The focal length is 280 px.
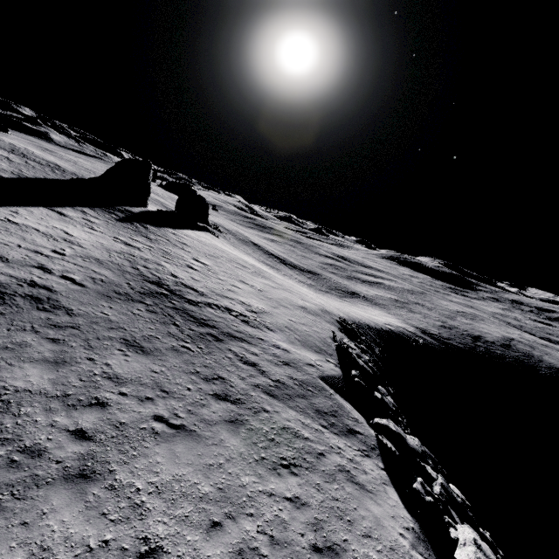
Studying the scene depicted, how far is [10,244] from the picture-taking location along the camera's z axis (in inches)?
570

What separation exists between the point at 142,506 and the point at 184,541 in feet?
3.81

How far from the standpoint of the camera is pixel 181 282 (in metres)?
18.8

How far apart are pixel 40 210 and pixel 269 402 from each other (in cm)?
2310

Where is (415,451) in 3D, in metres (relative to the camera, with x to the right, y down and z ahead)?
(5.50, 6.96, 11.33)

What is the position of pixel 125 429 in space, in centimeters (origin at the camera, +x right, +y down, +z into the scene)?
(-417, 405, 755)

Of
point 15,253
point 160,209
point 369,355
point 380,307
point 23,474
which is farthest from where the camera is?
point 380,307

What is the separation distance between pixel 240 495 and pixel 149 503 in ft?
6.95

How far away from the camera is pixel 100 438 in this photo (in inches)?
279

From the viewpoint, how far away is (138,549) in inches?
209

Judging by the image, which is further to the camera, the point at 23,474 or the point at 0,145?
the point at 0,145

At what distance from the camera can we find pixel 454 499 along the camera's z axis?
10.2 m

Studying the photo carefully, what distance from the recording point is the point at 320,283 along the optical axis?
76.2 meters

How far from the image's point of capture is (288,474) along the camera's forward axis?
8047 mm

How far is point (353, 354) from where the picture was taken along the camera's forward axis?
18.4m

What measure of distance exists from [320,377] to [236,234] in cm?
6573

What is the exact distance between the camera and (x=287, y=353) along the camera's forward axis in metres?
15.3

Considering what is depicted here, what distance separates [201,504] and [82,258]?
1527 cm

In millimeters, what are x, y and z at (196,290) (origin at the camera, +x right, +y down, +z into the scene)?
(-5540, 725, 18562)

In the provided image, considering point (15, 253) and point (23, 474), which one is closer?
point (23, 474)

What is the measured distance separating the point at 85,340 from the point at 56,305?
2.58 metres

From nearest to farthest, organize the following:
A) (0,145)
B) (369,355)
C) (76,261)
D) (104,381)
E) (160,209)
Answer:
(104,381) < (76,261) < (369,355) < (0,145) < (160,209)

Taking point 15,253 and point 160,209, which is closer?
point 15,253
